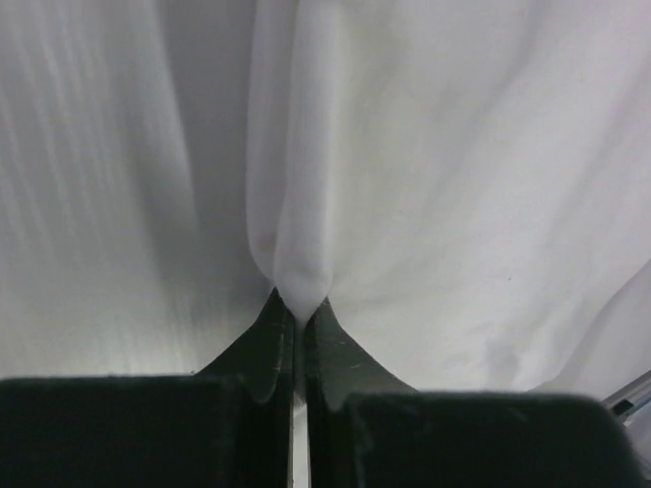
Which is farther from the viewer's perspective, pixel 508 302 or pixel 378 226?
pixel 508 302

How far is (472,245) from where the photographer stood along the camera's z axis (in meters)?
0.196

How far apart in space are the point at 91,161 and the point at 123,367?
0.219 ft

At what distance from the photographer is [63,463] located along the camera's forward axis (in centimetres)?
2.9

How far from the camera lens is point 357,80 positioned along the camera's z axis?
0.411 ft

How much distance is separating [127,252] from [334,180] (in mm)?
64

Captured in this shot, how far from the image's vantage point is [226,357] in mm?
88

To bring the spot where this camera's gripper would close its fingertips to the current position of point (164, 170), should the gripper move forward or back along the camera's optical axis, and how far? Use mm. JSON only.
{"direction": "back", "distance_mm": 41}

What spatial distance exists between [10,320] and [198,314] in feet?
0.165

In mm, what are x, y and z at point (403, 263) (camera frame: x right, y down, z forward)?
(30, 8, 176)

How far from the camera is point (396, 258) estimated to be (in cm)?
17.2

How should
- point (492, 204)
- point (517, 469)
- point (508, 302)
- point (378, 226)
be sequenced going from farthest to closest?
point (508, 302)
point (492, 204)
point (378, 226)
point (517, 469)

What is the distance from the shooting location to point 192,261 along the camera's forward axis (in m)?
0.125

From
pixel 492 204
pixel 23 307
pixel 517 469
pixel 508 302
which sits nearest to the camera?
pixel 517 469

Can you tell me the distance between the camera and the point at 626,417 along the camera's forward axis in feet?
1.856

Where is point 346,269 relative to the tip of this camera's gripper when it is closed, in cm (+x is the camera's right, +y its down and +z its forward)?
(1.6, -1.0, 1.1)

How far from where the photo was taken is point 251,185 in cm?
12.3

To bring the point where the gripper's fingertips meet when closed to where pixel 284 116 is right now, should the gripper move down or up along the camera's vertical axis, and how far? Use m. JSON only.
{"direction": "up", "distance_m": 0.054}

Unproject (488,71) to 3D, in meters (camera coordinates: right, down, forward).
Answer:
(0.054, -0.058, 0.150)

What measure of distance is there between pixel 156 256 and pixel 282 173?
0.042m

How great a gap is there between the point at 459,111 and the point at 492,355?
16.4cm

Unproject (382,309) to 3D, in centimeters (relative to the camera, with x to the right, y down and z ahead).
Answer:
(2.3, 2.7, 18.3)

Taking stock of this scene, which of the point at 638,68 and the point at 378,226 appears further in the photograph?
the point at 638,68

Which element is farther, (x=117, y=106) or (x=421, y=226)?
(x=421, y=226)

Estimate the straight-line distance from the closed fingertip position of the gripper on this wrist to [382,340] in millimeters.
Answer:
61

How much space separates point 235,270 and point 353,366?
0.063 m

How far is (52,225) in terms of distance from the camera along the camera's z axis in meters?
0.100
